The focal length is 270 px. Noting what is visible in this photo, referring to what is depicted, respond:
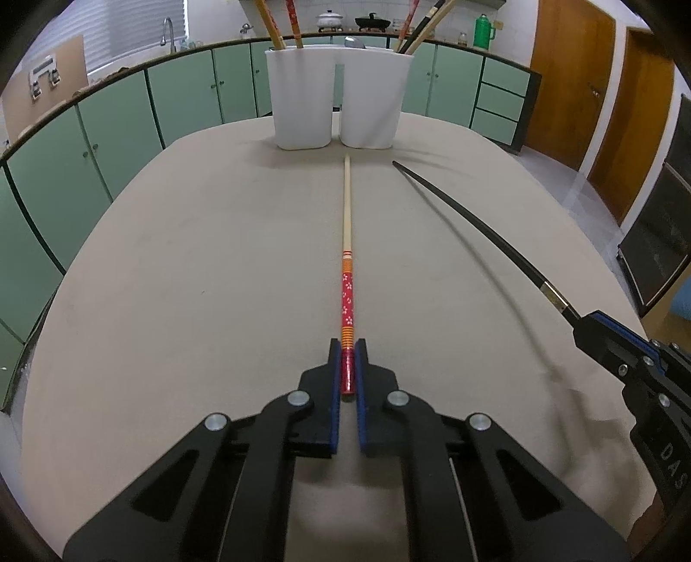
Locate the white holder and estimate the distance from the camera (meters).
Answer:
[308,99], 0.217 meters

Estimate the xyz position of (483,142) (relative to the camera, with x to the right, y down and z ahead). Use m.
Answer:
(0.213, -0.221, 0.334)

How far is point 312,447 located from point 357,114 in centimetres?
28.5

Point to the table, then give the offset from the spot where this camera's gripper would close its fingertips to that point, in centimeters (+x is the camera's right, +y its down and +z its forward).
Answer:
[172,259], offset (-12.7, -5.2, 3.1)

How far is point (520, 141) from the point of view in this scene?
5.096 ft

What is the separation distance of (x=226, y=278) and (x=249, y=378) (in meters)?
0.07

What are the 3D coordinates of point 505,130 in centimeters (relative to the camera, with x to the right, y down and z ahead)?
(122.5, -118.7, 155.2)

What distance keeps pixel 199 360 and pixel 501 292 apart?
0.18m

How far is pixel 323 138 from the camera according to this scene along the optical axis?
0.26 metres

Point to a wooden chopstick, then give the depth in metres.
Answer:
[346, 215], 0.186 metres

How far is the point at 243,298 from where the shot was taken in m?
0.14

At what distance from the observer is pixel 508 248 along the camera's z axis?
13.9 centimetres

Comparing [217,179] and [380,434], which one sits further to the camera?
[217,179]

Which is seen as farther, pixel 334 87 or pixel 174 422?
pixel 334 87

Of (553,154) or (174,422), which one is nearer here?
(174,422)

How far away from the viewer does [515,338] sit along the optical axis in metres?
0.13

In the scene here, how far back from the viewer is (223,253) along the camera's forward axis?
16.5cm

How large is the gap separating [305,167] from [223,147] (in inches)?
5.63

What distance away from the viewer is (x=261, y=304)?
141mm

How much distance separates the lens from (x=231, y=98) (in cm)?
137.1
